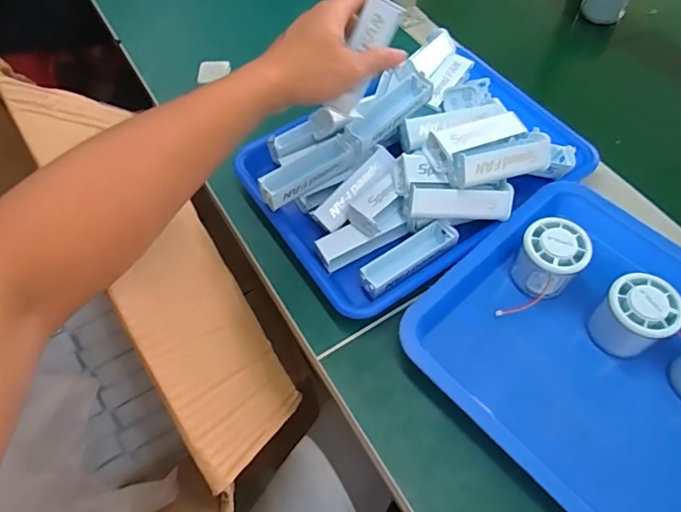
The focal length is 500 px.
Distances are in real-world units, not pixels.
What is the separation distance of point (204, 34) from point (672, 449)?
93.9 cm

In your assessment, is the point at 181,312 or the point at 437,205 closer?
the point at 181,312

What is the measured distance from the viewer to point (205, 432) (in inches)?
13.88

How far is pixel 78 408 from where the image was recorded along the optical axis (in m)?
0.598

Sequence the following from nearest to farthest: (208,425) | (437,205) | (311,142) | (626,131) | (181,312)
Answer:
(208,425), (181,312), (437,205), (311,142), (626,131)

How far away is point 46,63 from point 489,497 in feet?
4.439

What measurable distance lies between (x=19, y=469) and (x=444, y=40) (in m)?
0.689

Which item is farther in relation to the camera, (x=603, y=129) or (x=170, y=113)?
(x=603, y=129)

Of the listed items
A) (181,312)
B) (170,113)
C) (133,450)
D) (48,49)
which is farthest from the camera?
(48,49)

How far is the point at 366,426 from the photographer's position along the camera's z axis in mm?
432

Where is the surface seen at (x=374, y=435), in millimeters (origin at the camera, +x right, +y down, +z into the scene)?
(29, 153, 429)

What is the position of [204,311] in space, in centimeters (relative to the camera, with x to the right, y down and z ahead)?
(-11.6, 4.8, 43.0)

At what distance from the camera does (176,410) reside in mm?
342

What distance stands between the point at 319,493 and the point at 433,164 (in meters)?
0.375

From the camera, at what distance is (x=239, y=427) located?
0.384 metres

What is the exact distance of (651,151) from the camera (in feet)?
3.240

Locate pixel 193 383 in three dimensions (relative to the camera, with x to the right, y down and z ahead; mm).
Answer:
(-108, 94, 369)

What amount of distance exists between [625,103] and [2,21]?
4.409 ft

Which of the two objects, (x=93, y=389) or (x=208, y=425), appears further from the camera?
(x=93, y=389)

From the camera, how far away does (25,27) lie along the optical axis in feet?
3.737

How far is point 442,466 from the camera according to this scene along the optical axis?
41.4cm

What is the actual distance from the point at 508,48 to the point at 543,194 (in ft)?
2.450

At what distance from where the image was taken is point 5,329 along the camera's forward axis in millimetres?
249
